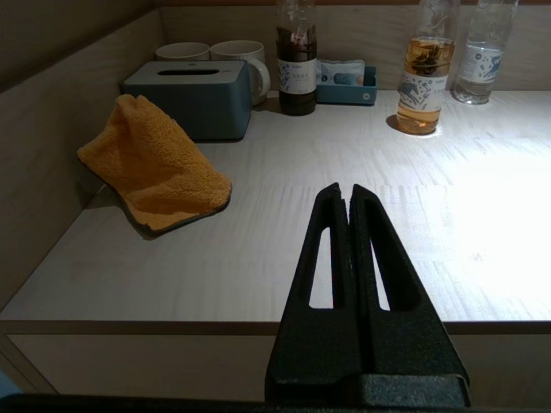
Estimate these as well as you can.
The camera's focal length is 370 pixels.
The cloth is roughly 5.7 inches across.
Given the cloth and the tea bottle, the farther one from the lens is the tea bottle.
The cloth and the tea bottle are 14.7 inches apart.
